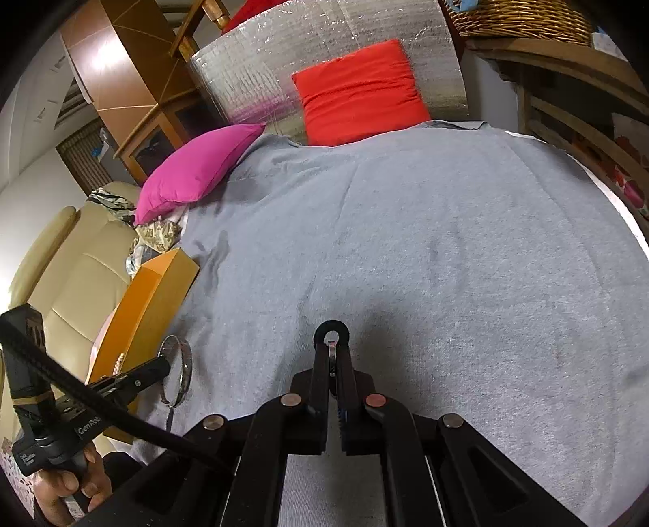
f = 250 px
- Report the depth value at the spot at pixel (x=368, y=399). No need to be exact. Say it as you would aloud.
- Seventy-three millimetres
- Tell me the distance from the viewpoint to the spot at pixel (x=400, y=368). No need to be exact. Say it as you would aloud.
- One hundred ninety-five millimetres
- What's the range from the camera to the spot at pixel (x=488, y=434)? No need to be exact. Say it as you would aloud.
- One hundred thirty-two millimetres
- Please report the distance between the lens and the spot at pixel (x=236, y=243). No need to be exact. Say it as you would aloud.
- Four hundred forty-eight millimetres
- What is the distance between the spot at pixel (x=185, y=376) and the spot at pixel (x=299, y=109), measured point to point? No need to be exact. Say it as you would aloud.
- One thousand twenty-four millimetres
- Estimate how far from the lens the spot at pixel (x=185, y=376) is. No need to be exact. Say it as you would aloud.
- One hundred fifty-three millimetres
